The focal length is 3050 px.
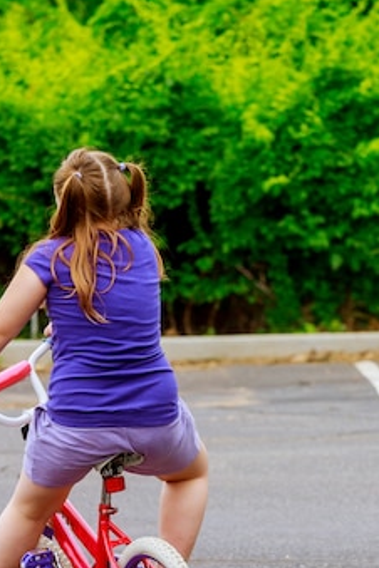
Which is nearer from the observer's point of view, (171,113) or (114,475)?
(114,475)

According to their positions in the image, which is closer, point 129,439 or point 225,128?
point 129,439

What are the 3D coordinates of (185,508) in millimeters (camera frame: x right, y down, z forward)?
(-13, 685, 9290)

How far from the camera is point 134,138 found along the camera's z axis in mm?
27024

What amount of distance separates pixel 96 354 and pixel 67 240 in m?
0.34

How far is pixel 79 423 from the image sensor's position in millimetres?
8810

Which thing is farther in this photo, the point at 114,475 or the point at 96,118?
the point at 96,118

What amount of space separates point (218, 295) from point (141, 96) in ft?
6.51

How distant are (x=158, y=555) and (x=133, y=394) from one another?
1.54 ft

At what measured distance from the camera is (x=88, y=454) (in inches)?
347

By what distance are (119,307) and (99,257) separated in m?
0.16

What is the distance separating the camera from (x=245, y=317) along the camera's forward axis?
2842cm

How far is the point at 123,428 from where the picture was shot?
348 inches

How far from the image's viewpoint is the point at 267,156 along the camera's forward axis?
1052 inches

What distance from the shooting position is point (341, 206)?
88.7 ft

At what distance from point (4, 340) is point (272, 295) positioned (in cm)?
1897

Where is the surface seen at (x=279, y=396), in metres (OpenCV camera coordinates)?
(0.66, 0.83, 22.62)

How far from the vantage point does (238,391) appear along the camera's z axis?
23.2 m

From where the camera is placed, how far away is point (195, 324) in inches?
1118

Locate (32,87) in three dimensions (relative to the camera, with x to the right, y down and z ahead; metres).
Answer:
(-1.46, -1.82, 28.33)

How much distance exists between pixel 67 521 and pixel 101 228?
3.81ft
